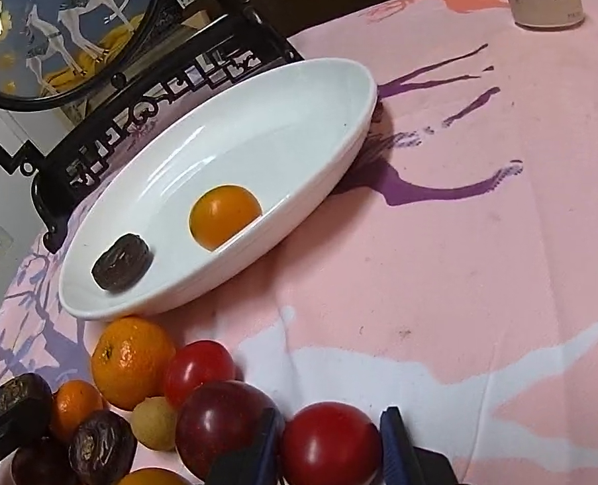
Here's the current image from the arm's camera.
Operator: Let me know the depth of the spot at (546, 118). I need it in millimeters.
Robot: 177 millimeters
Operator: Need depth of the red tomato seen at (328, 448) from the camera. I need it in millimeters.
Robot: 96 millimeters
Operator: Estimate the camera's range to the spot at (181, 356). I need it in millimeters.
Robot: 155 millimeters
